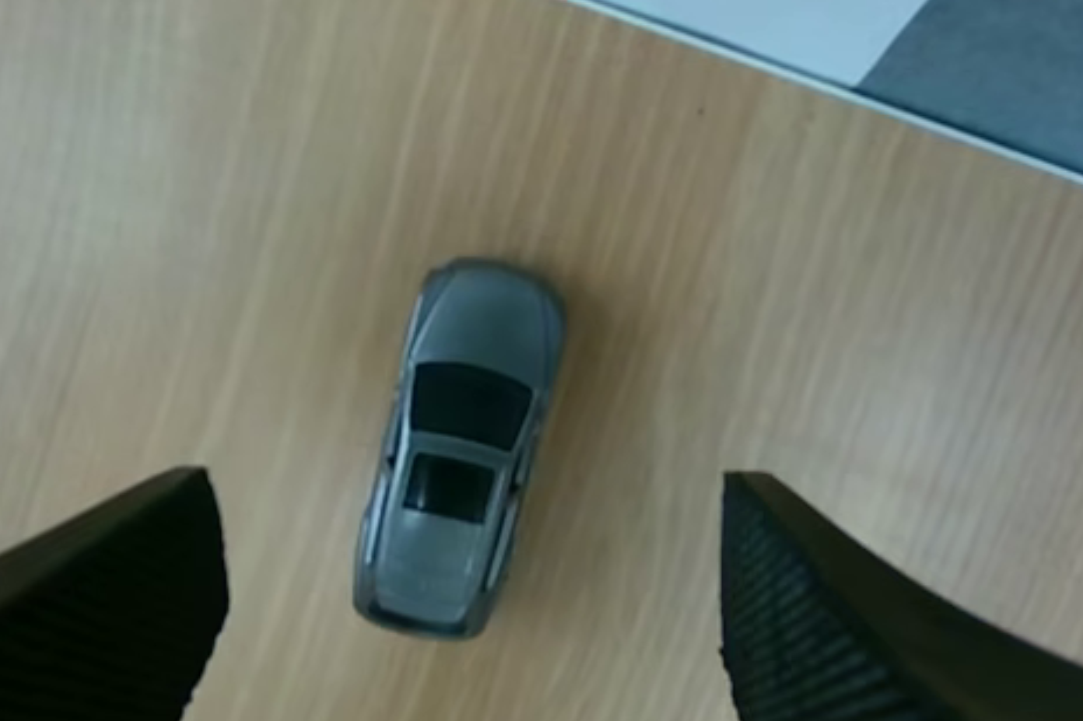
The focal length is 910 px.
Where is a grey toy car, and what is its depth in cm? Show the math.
Pixel: (481, 353)
Opposite edges: (413, 633), (503, 264)
Size in the image = √((503 − 413)² + (633 − 264)²) = 380 px
True size ≈ 6.6 cm
Depth = focal length × true size ÷ size in the image = 910 × 6.6 ÷ 380 = 15.8 cm
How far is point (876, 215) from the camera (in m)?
0.162
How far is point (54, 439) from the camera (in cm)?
16.9
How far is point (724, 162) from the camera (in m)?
0.162
